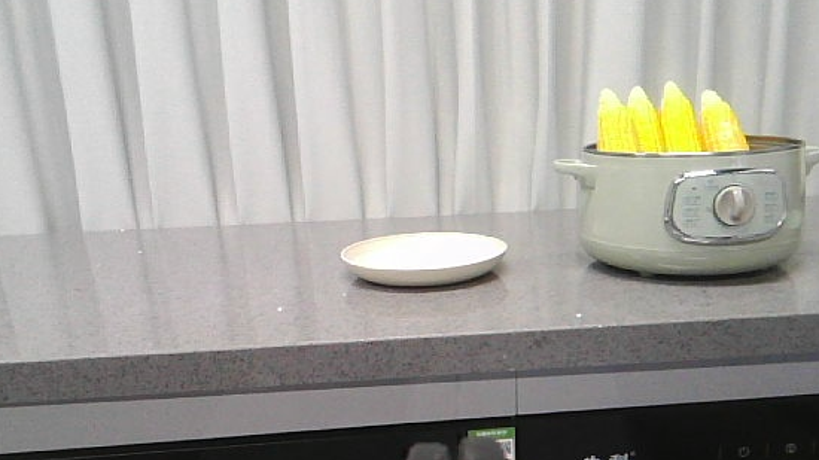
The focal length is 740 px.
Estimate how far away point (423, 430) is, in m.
0.695
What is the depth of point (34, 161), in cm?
122.7
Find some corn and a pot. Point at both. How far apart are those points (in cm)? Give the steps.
Corn: at (724, 134), depth ≈ 87.6 cm
Pot: at (661, 213), depth ≈ 75.5 cm
Offset in the image plane ≈ 15.2 cm
Depth offset = 87.6 − 75.5 = 12.1 cm
Total distance = √(offset in the image plane² + depth offset²) = √(15.2² + 12.1²) = 19.4 cm
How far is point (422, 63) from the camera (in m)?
1.200
